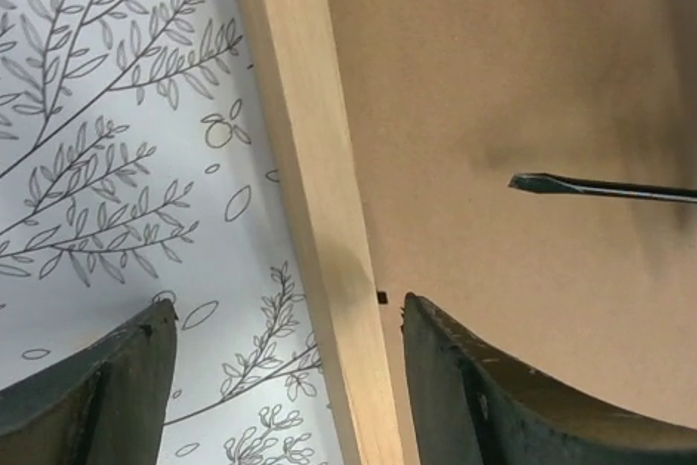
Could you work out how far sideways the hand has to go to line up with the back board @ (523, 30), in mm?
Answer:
right: 68 mm
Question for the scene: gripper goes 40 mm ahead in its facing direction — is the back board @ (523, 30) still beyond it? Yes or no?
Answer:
yes
